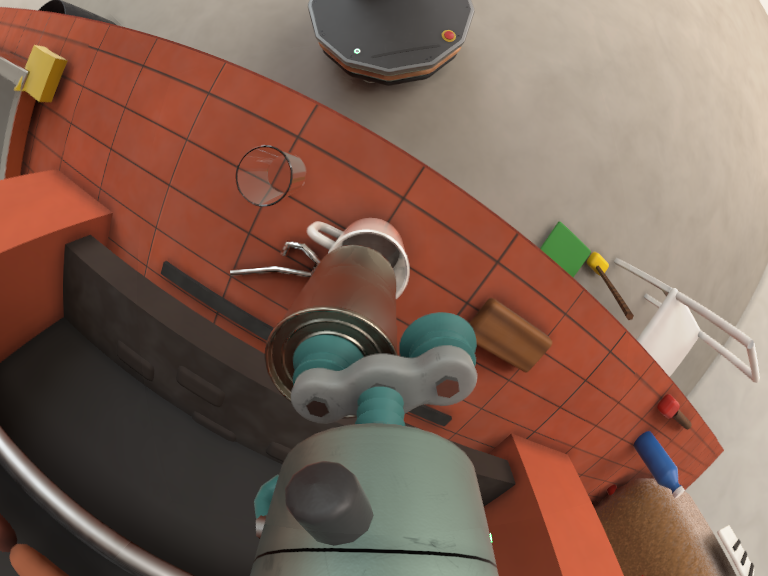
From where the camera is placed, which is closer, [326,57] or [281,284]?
[281,284]

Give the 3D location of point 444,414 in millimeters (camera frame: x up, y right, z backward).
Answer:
(-225, 108, -522)

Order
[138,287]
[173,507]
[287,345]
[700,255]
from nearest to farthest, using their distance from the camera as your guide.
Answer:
1. [287,345]
2. [173,507]
3. [138,287]
4. [700,255]

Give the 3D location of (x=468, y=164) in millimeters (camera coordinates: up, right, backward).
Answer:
(504, 345, -1183)

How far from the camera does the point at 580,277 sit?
1.356m

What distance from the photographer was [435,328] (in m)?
0.121

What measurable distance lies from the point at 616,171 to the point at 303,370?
166.0cm

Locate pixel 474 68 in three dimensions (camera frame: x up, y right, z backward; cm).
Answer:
(89.6, 36.9, -102.8)

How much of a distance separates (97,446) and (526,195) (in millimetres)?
1519

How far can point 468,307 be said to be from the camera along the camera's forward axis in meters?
0.450

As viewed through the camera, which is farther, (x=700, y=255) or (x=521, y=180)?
(x=700, y=255)

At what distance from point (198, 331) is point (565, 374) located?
61.1 cm

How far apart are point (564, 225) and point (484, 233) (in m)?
1.067

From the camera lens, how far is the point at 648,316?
1.439 meters

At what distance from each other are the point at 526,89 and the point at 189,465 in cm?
157.1

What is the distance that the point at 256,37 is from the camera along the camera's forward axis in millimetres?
967

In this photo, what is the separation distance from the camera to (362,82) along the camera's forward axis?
106.4 centimetres

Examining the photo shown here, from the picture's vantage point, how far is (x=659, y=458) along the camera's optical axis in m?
0.496

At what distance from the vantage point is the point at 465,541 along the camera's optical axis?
4.1 centimetres

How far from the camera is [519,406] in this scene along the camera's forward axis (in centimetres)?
52.6

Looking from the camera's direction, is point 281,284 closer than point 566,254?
Yes

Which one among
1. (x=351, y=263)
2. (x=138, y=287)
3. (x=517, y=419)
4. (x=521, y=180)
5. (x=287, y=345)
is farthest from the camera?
(x=521, y=180)

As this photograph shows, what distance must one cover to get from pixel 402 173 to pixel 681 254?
6.551 feet
